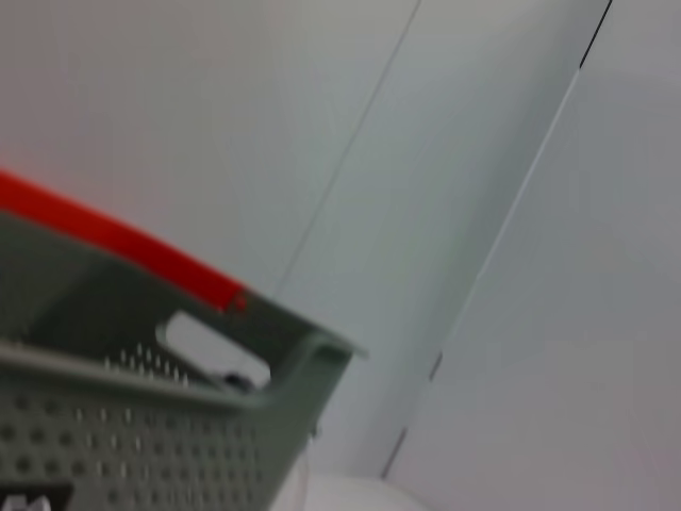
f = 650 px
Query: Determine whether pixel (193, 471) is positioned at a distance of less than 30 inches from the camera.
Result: yes
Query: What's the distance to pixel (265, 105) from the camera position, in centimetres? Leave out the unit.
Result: 57.4
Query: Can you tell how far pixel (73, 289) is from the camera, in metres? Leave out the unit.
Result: 0.469
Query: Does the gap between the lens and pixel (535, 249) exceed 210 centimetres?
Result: no
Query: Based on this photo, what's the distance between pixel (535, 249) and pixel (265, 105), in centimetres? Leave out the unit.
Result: 52.5
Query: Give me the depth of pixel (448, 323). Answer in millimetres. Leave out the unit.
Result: 950
